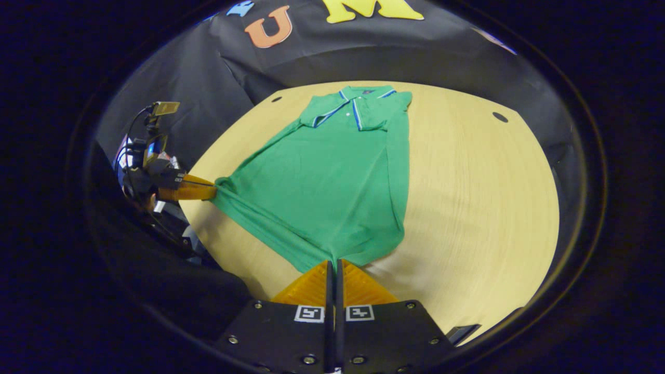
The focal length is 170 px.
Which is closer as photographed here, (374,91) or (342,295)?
(342,295)

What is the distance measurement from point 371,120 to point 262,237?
1.063ft

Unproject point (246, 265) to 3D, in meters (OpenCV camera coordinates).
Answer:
(-0.130, 0.126, 0.202)

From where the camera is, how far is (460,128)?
25.5cm

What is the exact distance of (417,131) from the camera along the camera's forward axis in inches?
10.94

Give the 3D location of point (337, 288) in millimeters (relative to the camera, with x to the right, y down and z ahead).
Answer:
(3, 75, 96)

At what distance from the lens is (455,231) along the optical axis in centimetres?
16.0

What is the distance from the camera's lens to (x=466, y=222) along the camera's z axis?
0.160m

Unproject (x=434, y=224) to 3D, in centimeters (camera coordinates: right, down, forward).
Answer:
(12.5, 4.7, 17.5)

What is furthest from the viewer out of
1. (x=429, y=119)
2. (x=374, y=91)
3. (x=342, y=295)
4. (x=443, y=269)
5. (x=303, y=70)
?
(x=303, y=70)

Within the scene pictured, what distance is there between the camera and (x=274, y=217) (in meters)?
0.235

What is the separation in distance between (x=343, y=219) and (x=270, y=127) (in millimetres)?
403

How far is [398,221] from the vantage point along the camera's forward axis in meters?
0.188

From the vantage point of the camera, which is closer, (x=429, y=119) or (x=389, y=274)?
(x=389, y=274)

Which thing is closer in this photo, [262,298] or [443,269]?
[443,269]

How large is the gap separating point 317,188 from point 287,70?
765mm

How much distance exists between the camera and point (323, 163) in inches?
11.03

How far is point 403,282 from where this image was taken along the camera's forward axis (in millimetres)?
146

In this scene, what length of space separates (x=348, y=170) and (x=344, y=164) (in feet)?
0.055

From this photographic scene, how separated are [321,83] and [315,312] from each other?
83.9 centimetres

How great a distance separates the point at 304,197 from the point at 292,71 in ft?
2.477

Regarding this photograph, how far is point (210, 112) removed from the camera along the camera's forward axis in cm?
68.5

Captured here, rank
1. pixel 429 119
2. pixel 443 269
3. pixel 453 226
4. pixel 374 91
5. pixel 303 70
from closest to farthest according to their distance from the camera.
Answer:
pixel 443 269
pixel 453 226
pixel 429 119
pixel 374 91
pixel 303 70
